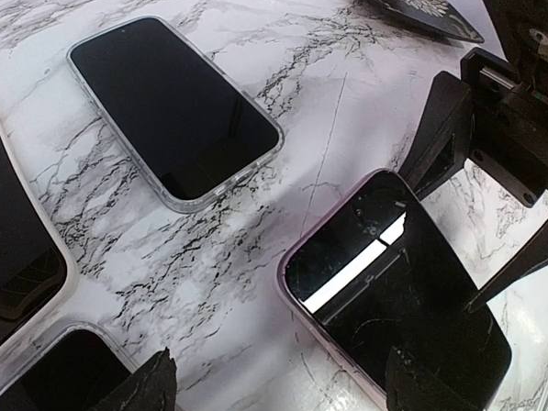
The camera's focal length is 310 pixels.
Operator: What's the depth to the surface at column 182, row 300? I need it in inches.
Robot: 5.0 in
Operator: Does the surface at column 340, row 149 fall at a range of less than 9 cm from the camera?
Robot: no
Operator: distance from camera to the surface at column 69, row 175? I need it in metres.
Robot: 0.138 m
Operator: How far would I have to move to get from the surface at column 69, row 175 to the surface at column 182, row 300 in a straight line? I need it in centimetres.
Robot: 8.8 cm
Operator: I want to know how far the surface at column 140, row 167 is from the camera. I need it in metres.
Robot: 0.139 m
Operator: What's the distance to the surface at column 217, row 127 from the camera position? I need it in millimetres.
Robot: 159 mm
